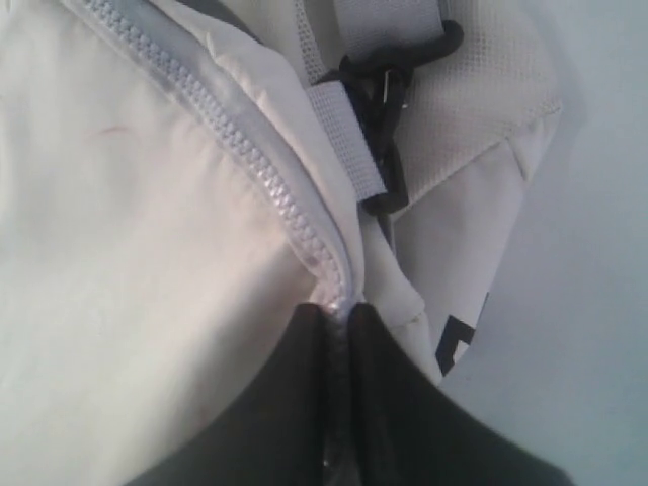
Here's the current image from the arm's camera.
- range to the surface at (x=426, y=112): 176 mm
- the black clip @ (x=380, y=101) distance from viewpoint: 169 mm
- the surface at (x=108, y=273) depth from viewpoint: 183 mm
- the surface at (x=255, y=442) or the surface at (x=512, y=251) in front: the surface at (x=255, y=442)
